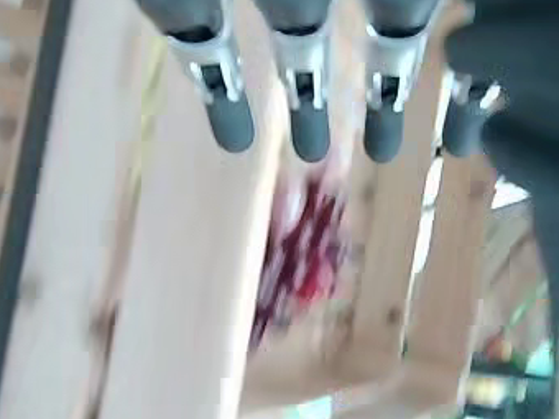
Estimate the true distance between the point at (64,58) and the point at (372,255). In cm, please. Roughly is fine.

43

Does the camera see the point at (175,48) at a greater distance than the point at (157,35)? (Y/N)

N

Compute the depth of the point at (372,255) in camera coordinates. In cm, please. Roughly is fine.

62

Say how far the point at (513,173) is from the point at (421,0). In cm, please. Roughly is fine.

4

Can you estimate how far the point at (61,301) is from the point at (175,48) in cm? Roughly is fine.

16

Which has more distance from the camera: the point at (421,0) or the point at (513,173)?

point at (421,0)

